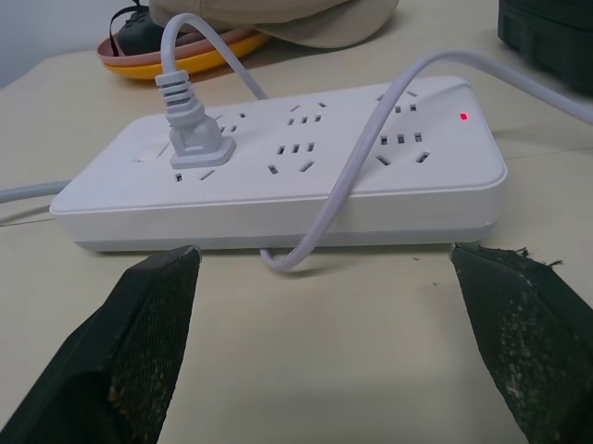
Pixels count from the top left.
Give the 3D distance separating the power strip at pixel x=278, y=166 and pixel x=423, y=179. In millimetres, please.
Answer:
57 mm
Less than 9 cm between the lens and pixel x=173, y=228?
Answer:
no
